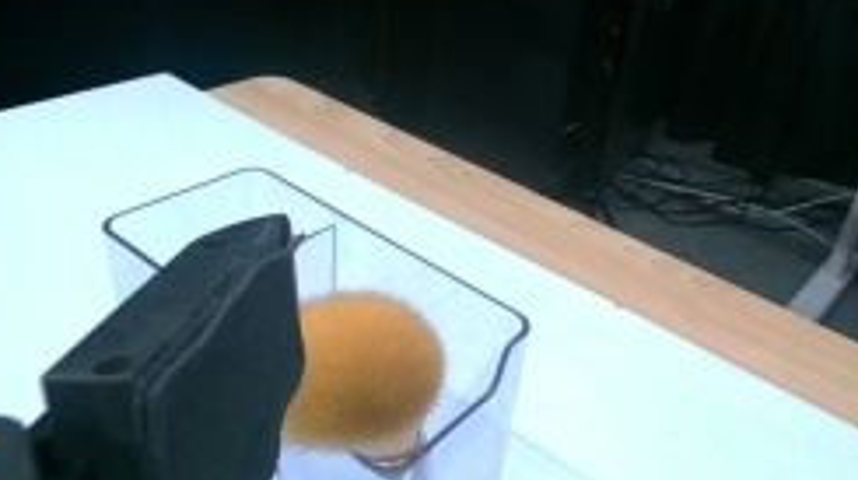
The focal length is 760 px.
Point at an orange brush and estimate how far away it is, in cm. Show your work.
Pixel: (362, 373)
Edge pixels: (355, 453), (382, 291)
Size in pixels = √((382 − 355)² + (453 − 291)²) = 164 px
True size ≈ 2.9 cm
Distance = focal length × true size ÷ size in pixels = 760 × 2.9 ÷ 164 = 13.4 cm
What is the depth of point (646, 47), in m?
1.634
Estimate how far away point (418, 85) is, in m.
1.783
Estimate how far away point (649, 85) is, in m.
1.912
